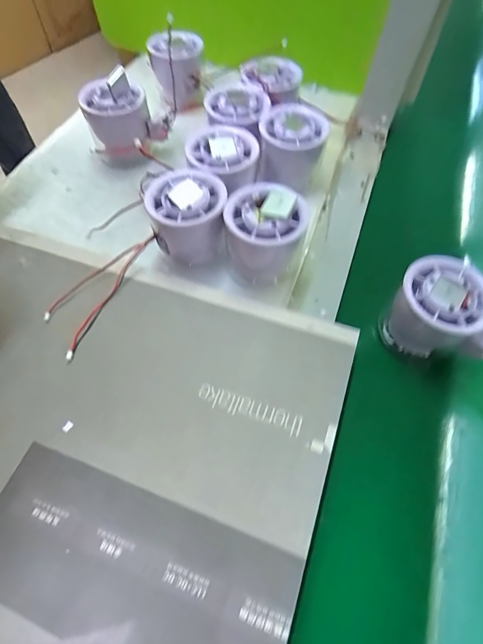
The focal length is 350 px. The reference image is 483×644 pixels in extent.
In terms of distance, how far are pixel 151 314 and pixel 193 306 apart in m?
0.031

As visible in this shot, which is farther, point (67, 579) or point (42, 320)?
point (42, 320)

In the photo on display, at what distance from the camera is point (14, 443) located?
0.214m

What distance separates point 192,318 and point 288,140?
0.535ft

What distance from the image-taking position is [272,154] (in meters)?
0.295

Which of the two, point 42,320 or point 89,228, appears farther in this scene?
point 89,228

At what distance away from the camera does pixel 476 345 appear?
22.5 cm

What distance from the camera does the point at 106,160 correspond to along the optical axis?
1.146 feet

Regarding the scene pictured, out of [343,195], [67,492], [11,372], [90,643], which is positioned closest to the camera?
[90,643]

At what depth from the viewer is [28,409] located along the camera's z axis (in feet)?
0.722

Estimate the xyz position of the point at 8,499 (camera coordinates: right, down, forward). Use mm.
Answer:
(-130, 99, 198)

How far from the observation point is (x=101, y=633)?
0.547 feet

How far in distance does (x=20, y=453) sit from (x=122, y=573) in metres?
0.094

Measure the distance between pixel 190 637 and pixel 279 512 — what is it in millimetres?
68

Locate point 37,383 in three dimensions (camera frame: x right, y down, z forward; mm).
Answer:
(-129, 39, 225)

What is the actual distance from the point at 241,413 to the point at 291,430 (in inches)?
1.25

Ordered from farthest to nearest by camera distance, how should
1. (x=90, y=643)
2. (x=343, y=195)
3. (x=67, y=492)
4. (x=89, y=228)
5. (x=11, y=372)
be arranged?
(x=343, y=195)
(x=89, y=228)
(x=11, y=372)
(x=67, y=492)
(x=90, y=643)

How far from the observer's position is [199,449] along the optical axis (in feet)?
0.687

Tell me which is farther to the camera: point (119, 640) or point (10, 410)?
point (10, 410)

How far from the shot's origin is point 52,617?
17.1 centimetres

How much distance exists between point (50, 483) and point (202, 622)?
10.9 cm

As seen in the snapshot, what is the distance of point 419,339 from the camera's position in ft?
0.805

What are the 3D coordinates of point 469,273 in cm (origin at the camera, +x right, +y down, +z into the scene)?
(15.0, -3.2, 23.3)
